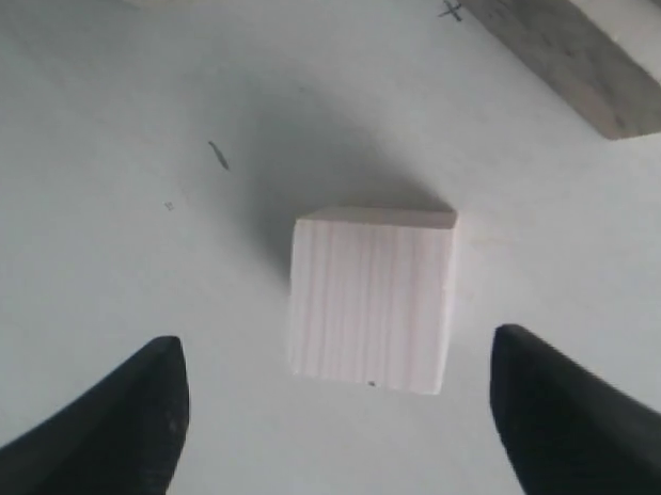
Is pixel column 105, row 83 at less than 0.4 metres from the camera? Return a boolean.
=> true
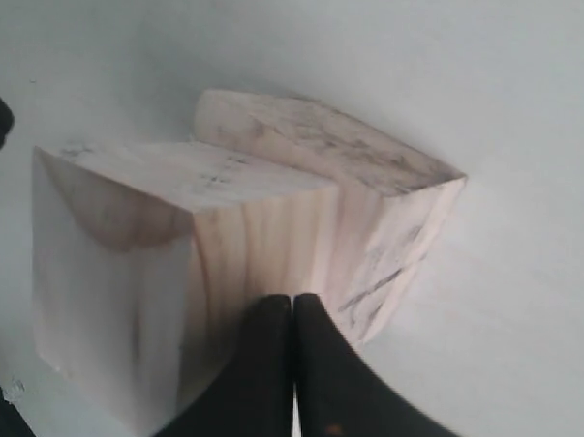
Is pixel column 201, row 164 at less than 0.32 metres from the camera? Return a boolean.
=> true
